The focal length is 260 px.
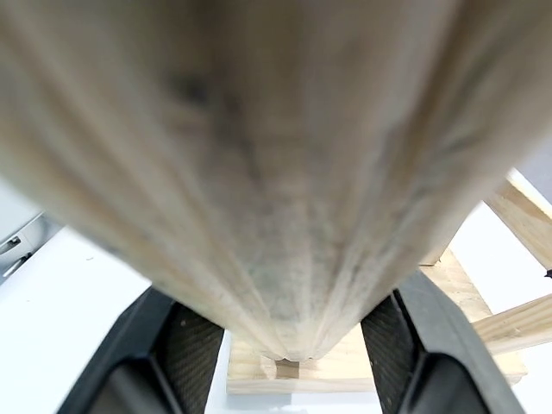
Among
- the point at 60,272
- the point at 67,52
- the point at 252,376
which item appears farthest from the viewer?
the point at 60,272

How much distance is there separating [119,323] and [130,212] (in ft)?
0.12

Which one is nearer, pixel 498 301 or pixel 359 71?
pixel 359 71

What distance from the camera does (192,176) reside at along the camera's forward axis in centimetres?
3.7

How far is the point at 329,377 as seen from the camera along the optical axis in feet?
0.58

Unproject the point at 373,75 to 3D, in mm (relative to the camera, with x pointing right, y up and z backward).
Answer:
(9, 16, -29)

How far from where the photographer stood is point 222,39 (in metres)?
0.03

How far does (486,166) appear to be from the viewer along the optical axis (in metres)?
0.04

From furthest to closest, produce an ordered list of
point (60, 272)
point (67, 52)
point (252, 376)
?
point (60, 272), point (252, 376), point (67, 52)

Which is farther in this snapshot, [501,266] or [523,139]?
[501,266]

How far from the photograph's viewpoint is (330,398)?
186 mm

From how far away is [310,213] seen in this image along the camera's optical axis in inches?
1.64

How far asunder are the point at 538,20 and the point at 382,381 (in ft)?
0.26

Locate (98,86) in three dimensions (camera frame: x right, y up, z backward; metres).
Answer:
(-0.020, 0.014, -0.028)

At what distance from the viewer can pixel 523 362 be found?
0.724ft

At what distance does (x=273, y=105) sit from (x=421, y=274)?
6.0 cm

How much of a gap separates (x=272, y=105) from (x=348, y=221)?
0.02m

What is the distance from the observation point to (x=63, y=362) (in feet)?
0.64

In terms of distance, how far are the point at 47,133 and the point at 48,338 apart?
0.26 metres

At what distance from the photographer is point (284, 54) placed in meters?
0.03

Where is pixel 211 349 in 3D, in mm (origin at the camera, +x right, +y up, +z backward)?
(-22, -39, -78)

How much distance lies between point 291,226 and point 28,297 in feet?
0.97
